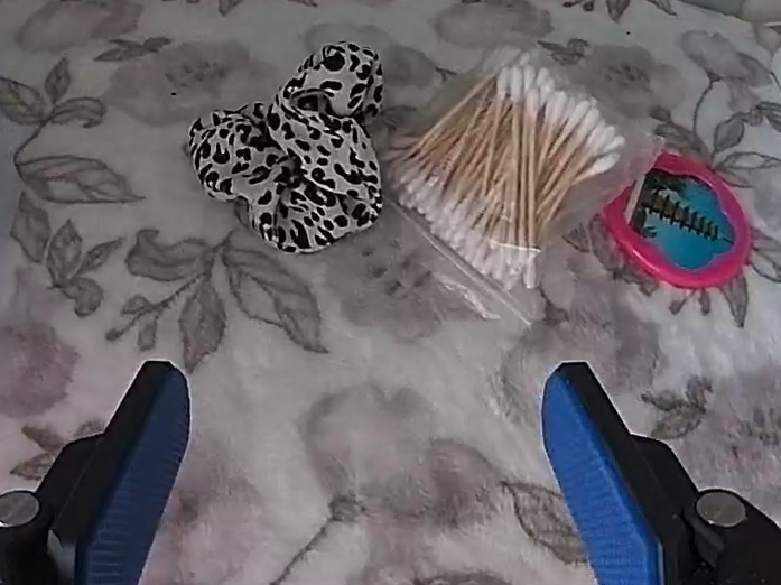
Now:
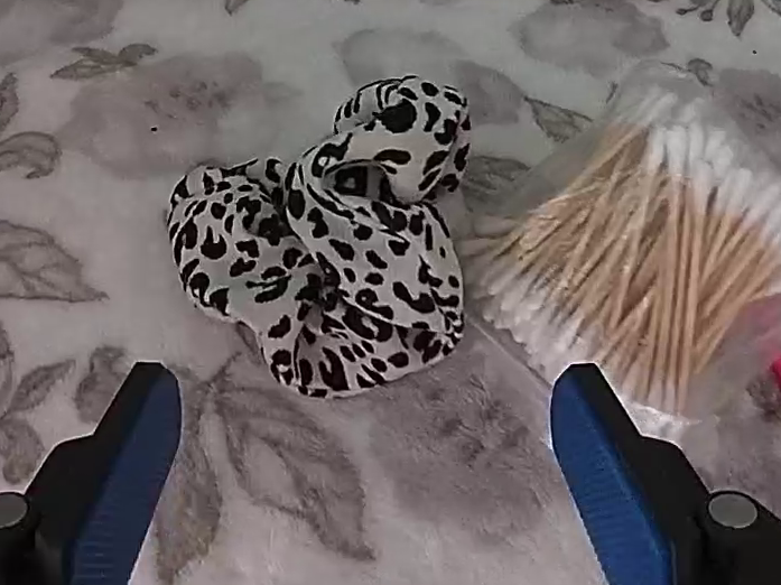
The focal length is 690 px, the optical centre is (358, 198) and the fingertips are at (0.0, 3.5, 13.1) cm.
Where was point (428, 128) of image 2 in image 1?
[352, 69]
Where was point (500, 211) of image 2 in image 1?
[408, 133]
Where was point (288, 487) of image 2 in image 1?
[270, 308]
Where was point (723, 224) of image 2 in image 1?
[550, 129]
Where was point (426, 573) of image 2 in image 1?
[363, 362]
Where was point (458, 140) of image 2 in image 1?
[374, 80]
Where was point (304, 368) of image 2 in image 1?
[280, 231]
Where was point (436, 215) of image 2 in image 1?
[360, 124]
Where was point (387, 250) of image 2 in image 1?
[329, 144]
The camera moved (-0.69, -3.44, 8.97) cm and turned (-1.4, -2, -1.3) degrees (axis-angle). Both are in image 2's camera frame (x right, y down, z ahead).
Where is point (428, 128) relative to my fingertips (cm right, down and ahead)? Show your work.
Same point in image 1: (352, 69)
Lens distortion: small
Without the rotation = (352, 69) rotated by (1.4, 2, 1.3) degrees = (379, 52)
Disparity in y = 52 - 128 = -76 px
Pixels from centre = 52 - 198 = -146 px
Depth = (focal length · move down - pixels from centre · move ahead) / disparity = (690 · (-3.44) - (-146) · 8.97) / (-76) = (-2373.6 - (-1309.62)) / (-76) = -1063.98 / (-76) = 14.0 cm
Right of the camera = (x - centre x) · depth / focal length = (428 - 358) · 14.0 / 690 = 1.4 cm
Down from the camera = (y - centre y) · depth / focal length = (128 - 198) · 14.0 / 690 = -1.4 cm
From the fingertips = (right, down, depth) - fingertips = (1.4, -1.4, 14.0) - (0.0, 3.5, 13.1) = (1.4, -4.9, 0.9) cm
Between the fingers? no
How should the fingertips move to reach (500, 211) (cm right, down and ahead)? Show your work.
Same point in image 1: (408, 133)
Lens distortion: small
Without the rotation = (408, 133) rotated by (1.4, 2, 1.3) degrees = (434, 117)
Disparity in y = 117 - 211 = -94 px
Pixels from centre = 117 - 198 = -81 px
Depth = (focal length · move down - pixels from centre · move ahead) / disparity = (690 · (-3.44) - (-81) · 8.97) / (-94) = (-2373.6 - (-726.57)) / (-94) = -1647.03 / (-94) = 17.5 cm
Right of the camera = (x - centre x) · depth / focal length = (500 - 358) · 17.5 / 690 = 3.6 cm
Down from the camera = (y - centre y) · depth / focal length = (211 - 198) · 17.5 / 690 = 0.3 cm
From the fingertips = (right, down, depth) - fingertips = (3.6, 0.3, 17.5) - (0.0, 3.5, 13.1) = (3.6, -3.2, 4.4) cm
Between the fingers? no
